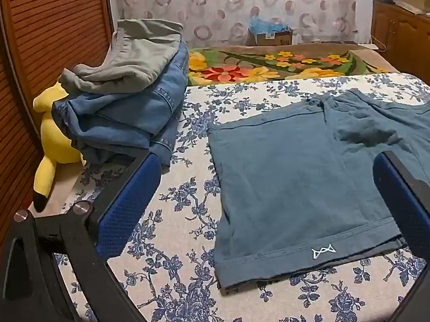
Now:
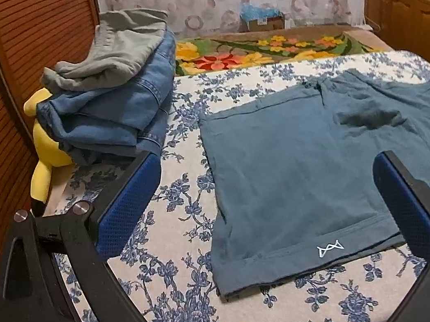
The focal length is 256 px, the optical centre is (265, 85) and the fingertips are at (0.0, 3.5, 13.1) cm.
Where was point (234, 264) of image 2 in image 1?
[236, 261]
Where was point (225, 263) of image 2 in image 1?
[227, 259]
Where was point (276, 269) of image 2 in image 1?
[275, 267]
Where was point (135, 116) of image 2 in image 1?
[149, 121]
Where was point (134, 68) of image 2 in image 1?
[152, 76]
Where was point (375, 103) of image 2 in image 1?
[374, 122]
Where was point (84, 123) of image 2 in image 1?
[101, 124]
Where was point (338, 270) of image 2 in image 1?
[330, 271]
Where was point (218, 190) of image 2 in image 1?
[224, 194]
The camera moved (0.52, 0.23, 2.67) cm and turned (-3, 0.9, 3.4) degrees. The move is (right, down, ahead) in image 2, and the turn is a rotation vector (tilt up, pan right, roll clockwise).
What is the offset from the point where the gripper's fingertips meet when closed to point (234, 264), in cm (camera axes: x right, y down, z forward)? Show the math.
Same point in image 1: (236, 261)
Lens distortion: large, but it mostly cancels out here
Corrected for the turn = (236, 261) rotated by (3, -0.9, -3.4) degrees = (243, 244)
Shift in y = 244 - 264 = -20 px
Pixels from centre = 244 - 85 = 159 px
Depth = (focal length · move down - pixels from centre · move ahead) / shift = (256 · 0.23 - 159 · 2.67) / (-20) = (58.88 - 424.53) / (-20) = -365.65 / (-20) = 18.3 cm
Right of the camera ≈ -2.7 cm
Down from the camera ≈ 15.8 cm
Offset = (right, down, depth) - fingertips = (-2.7, 15.8, 18.3) - (0.0, 3.5, 13.1) = (-2.7, 12.3, 5.2) cm
Is that point where the fingertips would close? no
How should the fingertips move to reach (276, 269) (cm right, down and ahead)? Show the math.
Same point in image 1: (275, 267)
Lens distortion: large, but it mostly cancels out here
Corrected for the turn = (275, 267) rotated by (3, -0.9, -3.4) degrees = (281, 247)
Shift in y = 247 - 269 = -22 px
Pixels from centre = 247 - 85 = 162 px
Depth = (focal length · move down - pixels from centre · move ahead) / shift = (256 · 0.23 - 162 · 2.67) / (-22) = (58.88 - 432.54) / (-22) = -373.66 / (-22) = 17.0 cm
Right of the camera ≈ 0.9 cm
Down from the camera ≈ 15.1 cm
Offset = (right, down, depth) - fingertips = (0.9, 15.1, 17.0) - (0.0, 3.5, 13.1) = (0.9, 11.6, 3.9) cm
Is that point where the fingertips would close? no
